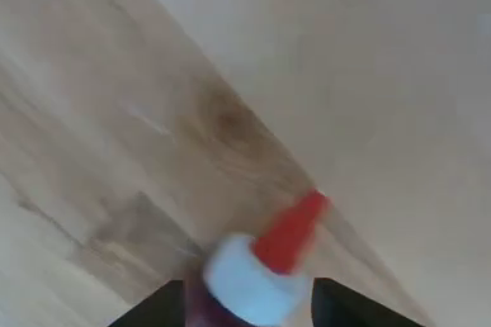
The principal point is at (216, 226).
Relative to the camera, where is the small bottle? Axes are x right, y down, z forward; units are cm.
(1.0, 1.9, 12.3)

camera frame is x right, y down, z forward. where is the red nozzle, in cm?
(1.9, 0.6, 12.6)

